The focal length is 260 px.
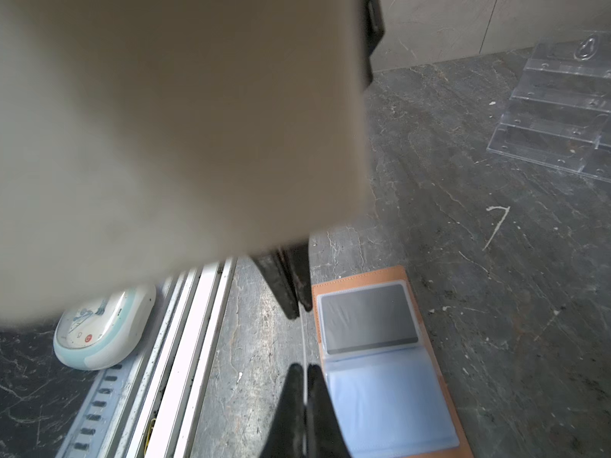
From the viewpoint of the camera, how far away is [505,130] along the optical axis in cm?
36.7

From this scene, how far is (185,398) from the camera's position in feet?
0.852

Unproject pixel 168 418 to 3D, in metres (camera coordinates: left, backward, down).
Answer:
(0.133, -0.251, 0.173)

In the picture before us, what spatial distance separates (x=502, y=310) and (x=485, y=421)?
9.3 cm

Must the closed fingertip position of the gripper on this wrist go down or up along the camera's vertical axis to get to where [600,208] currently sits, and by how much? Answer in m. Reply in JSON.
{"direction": "up", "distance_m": 0.071}

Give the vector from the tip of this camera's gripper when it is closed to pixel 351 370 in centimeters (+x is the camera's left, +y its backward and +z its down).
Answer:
(-4.3, -14.2, 7.2)

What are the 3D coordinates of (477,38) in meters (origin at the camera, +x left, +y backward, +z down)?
(-0.365, -0.541, -0.377)

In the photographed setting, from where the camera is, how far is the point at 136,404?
0.261m

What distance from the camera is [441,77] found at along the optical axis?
1.550ft

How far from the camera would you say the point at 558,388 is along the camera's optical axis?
208 mm

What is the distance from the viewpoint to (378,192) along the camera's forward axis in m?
0.353

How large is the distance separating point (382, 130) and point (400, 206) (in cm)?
15.4

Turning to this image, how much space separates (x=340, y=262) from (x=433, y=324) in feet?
0.372

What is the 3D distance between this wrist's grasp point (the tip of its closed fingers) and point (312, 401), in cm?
2.2

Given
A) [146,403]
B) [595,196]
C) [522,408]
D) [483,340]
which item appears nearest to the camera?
[522,408]

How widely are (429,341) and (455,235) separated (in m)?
0.122

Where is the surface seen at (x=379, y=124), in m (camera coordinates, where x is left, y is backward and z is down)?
(-0.123, -0.432, -0.165)

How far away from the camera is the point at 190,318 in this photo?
0.304 metres

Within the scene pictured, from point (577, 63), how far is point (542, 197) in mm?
158

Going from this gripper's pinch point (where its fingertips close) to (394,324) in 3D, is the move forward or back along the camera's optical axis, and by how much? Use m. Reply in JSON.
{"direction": "forward", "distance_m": 0.152}

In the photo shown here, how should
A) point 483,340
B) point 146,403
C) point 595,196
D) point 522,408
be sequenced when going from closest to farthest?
point 522,408, point 483,340, point 146,403, point 595,196

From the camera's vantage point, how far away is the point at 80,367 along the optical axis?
26.7 cm

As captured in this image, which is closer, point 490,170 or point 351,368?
point 351,368

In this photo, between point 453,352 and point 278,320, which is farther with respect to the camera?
point 278,320

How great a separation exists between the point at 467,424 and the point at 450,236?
0.171 meters

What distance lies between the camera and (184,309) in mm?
313

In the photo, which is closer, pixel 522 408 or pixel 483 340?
pixel 522 408
